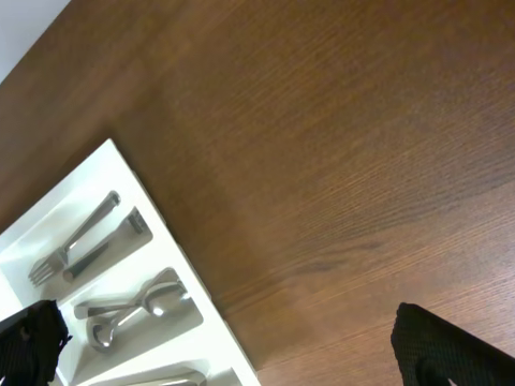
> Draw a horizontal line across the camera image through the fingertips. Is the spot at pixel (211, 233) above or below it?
Above.
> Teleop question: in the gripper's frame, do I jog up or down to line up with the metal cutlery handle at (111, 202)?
Down.
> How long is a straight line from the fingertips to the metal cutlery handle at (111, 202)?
36.3 cm.
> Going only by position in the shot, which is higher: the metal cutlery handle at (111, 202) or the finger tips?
The metal cutlery handle at (111, 202).
